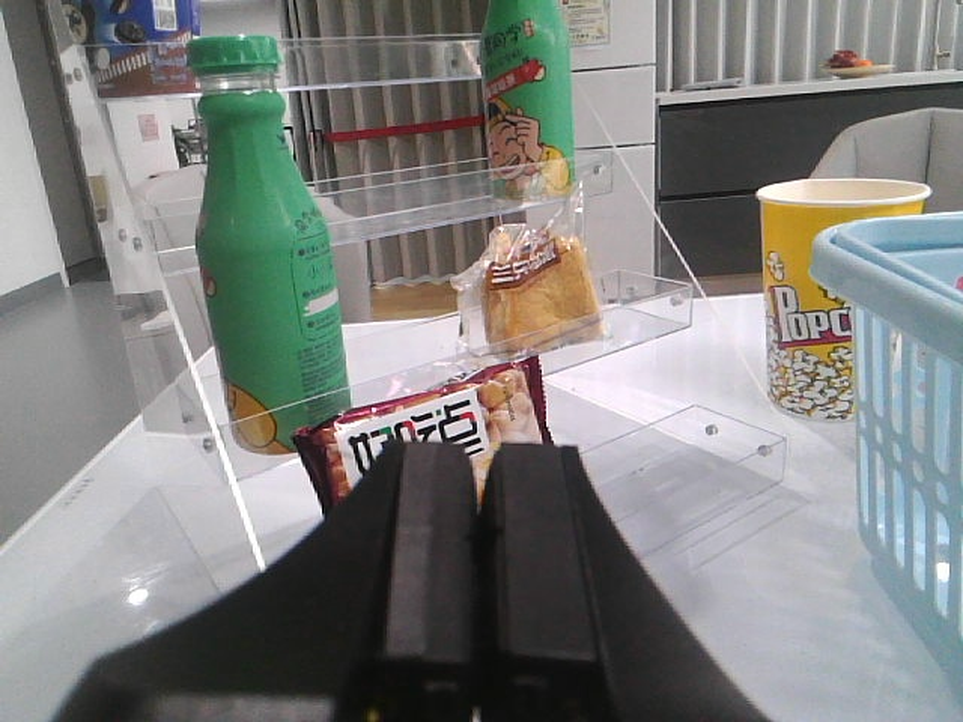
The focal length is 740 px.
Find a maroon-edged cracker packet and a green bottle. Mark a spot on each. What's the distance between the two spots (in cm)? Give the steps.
Maroon-edged cracker packet: at (429, 429), depth ≈ 37.1 cm
Green bottle: at (268, 256), depth ≈ 35.3 cm
Gap across the image ≈ 11.4 cm
Depth gap = 37.1 - 35.3 = 1.8 cm
Total distance = √(gap across the image² + depth gap²) = √(11.4² + 1.8²) = 11.5 cm
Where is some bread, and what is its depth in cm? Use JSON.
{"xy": [537, 288], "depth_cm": 47.3}
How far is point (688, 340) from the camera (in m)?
0.80
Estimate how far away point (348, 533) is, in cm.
8.7
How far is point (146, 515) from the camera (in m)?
0.54
